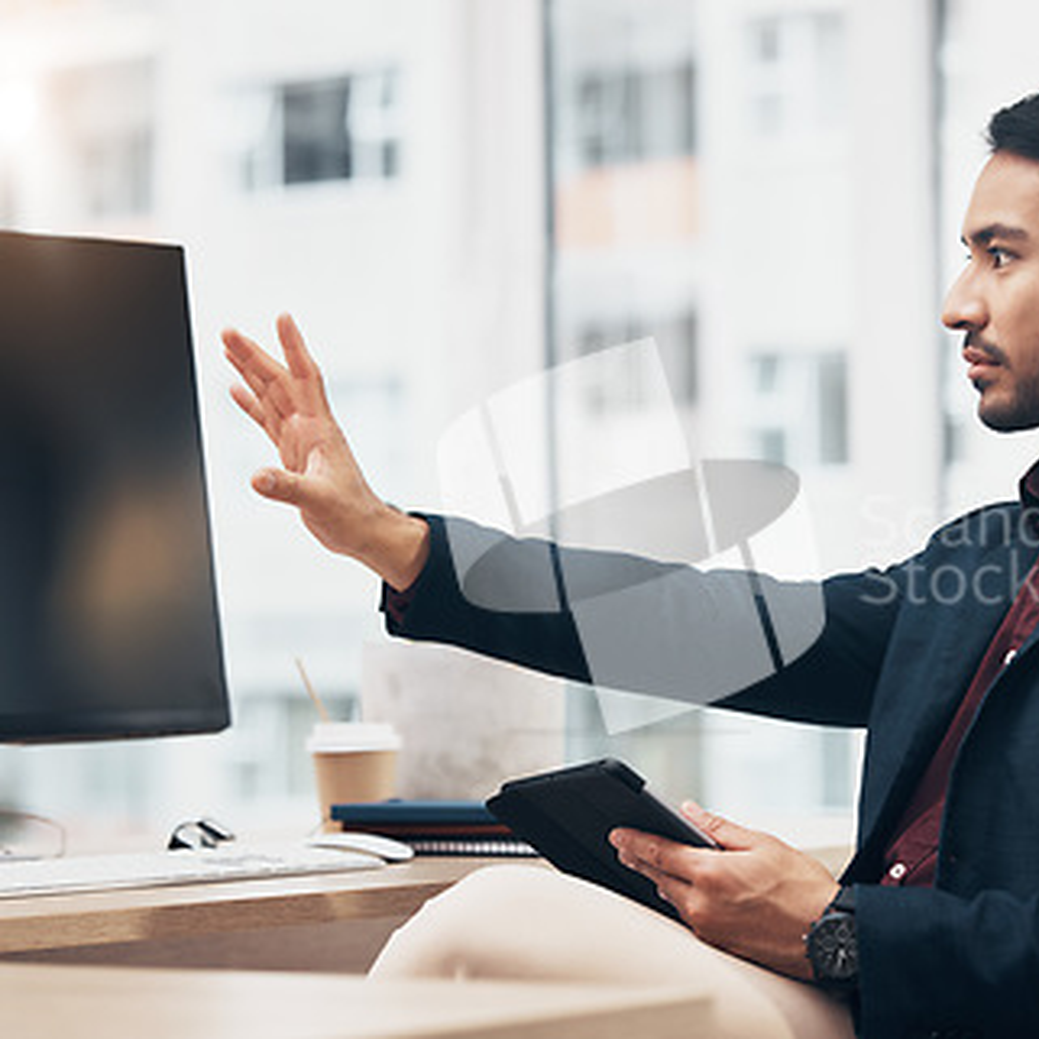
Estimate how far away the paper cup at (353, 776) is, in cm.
290.3
